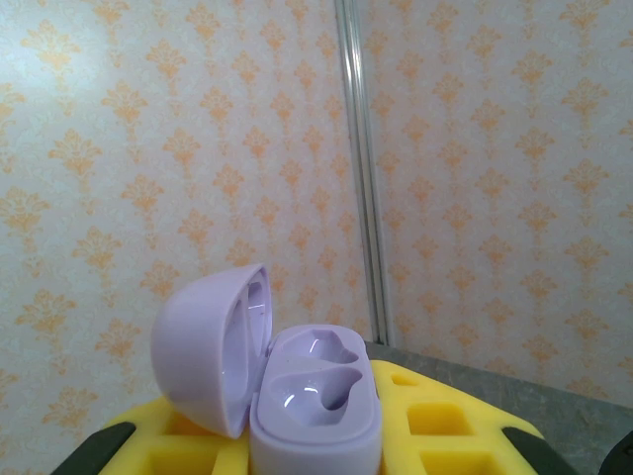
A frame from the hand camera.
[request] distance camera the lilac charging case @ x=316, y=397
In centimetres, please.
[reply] 7.0cm
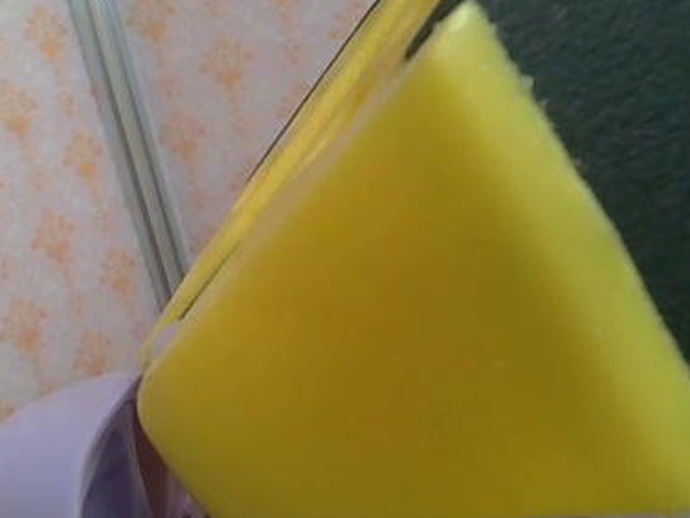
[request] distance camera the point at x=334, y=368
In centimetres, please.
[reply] 5.0cm
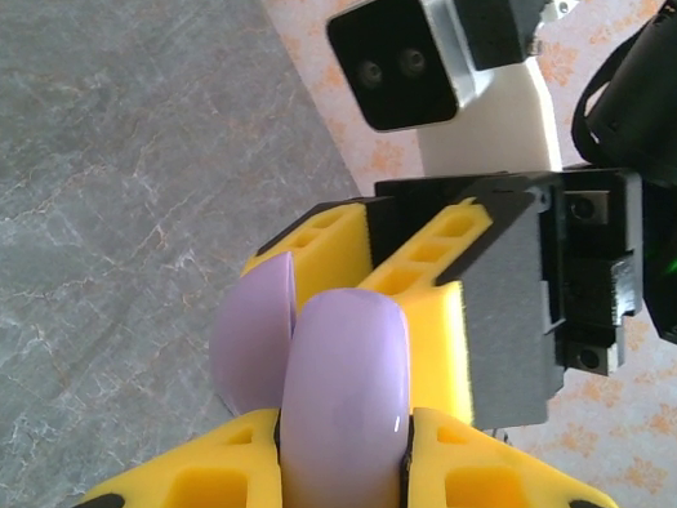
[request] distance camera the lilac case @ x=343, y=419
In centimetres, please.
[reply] 7.2cm
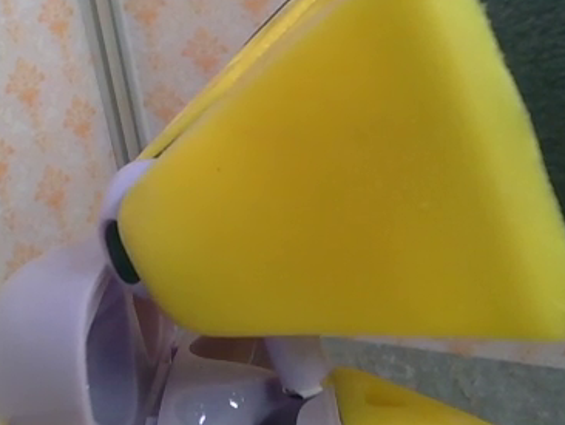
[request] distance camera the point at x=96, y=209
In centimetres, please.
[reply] 75.8cm
